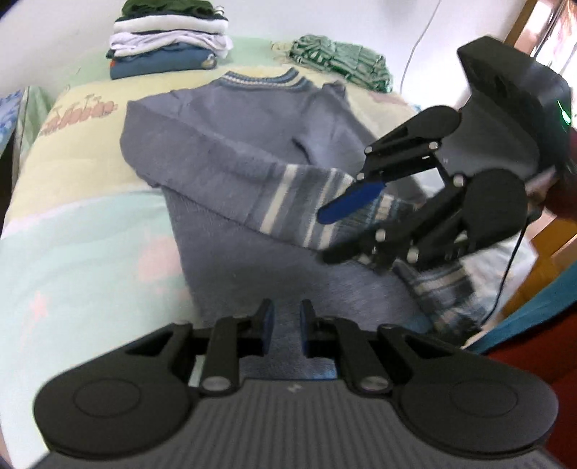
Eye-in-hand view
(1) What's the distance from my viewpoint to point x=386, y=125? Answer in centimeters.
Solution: about 44.9 centimeters
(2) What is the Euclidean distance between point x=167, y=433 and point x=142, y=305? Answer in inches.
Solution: about 6.2 inches
